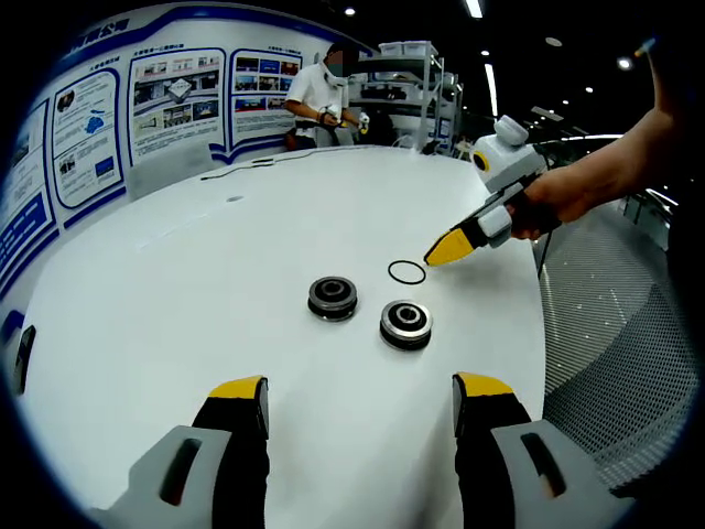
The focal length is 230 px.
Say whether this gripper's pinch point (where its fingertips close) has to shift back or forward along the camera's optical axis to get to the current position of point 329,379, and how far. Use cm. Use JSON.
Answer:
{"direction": "forward", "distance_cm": 3.6}

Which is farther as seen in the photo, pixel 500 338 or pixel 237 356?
pixel 500 338

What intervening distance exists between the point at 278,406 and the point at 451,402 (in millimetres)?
119

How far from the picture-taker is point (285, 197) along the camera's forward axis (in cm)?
46.6

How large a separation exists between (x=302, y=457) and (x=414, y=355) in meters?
0.112

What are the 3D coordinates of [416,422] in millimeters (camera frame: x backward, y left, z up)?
(-125, -39, -99)

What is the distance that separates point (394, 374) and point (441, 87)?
3336 millimetres

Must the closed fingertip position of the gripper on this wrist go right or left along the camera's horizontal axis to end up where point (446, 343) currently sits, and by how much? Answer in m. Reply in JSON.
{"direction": "right", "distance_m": 0.072}

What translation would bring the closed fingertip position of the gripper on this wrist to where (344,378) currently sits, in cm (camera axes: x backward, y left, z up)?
(-3.7, 1.2, -1.8)

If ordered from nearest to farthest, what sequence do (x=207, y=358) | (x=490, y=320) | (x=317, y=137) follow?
1. (x=207, y=358)
2. (x=490, y=320)
3. (x=317, y=137)

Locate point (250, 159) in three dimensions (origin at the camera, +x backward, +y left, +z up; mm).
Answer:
(-2135, 1151, 1202)

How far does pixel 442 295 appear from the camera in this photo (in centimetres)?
22.9

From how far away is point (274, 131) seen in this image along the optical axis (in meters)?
2.191

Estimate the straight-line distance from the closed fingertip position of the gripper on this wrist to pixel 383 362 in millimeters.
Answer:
54

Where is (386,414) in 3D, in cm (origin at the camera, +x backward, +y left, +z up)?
(-13.0, -1.9, -9.4)

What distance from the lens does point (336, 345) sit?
0.177 meters

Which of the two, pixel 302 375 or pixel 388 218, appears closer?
pixel 302 375

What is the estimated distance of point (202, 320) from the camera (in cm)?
18.3

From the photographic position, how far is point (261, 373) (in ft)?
0.491

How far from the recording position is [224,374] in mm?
143

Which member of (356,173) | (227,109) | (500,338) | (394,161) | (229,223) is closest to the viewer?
(500,338)

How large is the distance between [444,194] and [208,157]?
1025mm

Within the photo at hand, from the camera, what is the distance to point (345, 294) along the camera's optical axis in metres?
0.198

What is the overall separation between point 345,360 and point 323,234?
0.673 feet

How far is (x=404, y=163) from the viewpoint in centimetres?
91.1

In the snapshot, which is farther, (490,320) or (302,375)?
(490,320)

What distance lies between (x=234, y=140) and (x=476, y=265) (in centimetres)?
246.0
